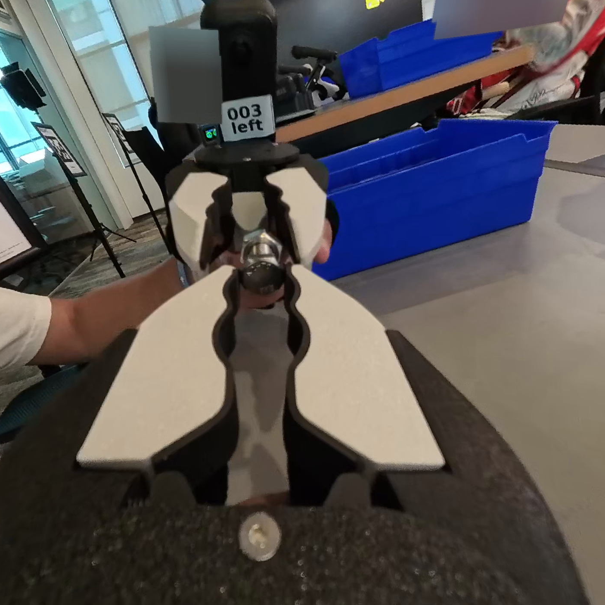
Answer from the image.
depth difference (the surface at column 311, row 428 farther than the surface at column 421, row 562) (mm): 20
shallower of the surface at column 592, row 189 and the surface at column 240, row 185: surface at column 240, row 185
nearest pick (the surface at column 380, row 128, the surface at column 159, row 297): surface at column 159, row 297
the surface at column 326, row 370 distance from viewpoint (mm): 83
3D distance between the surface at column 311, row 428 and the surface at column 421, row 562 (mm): 27
